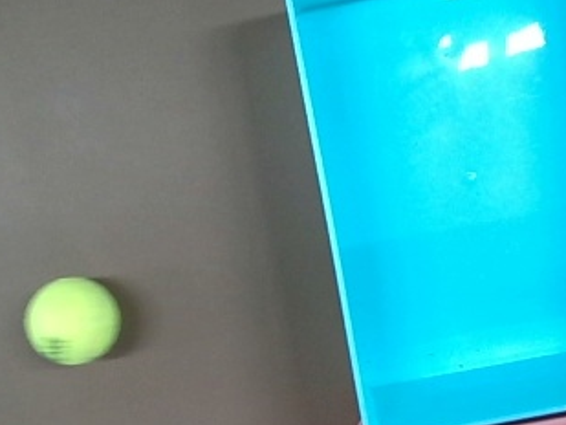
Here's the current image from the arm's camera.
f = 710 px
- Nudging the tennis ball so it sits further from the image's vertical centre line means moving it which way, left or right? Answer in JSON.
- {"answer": "left"}
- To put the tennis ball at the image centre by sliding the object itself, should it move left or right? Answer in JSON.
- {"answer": "right"}
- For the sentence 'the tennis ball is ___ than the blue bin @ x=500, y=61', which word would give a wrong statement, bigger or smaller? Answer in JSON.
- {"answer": "bigger"}
